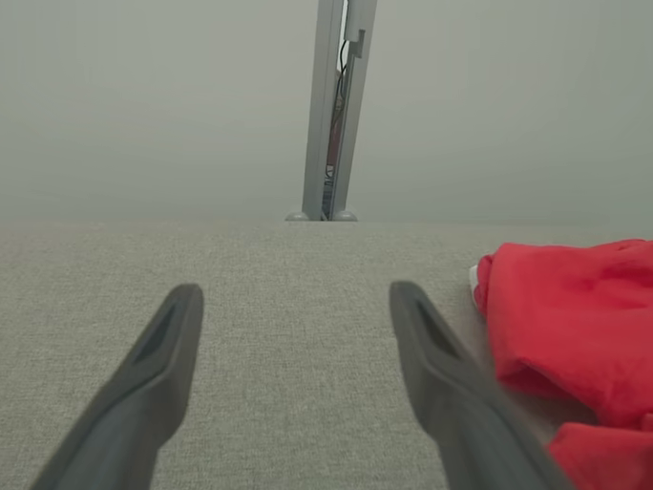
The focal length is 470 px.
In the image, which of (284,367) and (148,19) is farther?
(148,19)

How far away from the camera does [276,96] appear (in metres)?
0.640

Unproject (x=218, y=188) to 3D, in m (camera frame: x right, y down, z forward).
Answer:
(-0.159, -0.083, 0.688)

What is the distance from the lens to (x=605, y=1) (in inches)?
25.36

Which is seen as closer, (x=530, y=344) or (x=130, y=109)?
(x=530, y=344)

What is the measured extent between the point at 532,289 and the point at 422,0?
48.7 centimetres

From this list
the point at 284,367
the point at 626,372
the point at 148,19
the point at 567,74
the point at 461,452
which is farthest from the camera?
the point at 567,74

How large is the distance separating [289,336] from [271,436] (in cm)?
6.9

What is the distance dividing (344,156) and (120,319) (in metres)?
0.490

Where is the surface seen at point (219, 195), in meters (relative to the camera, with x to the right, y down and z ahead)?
(-0.159, -0.073, 0.694)

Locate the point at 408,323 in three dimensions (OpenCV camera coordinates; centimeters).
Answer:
(1.6, 1.6, 9.3)

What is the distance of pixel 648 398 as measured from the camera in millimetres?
196

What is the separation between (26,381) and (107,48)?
495 mm

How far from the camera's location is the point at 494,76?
67.4 centimetres

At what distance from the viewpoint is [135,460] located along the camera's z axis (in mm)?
67

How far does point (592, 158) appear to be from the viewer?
751 millimetres

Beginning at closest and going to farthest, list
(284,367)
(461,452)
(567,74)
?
(461,452), (284,367), (567,74)

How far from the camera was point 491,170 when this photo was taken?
0.741 m

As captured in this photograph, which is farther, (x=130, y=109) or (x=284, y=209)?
(x=284, y=209)

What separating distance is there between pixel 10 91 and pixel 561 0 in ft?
2.408

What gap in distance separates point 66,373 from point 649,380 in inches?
10.78

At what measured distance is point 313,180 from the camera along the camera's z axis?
0.712m

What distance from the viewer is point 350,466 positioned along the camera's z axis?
0.659ft
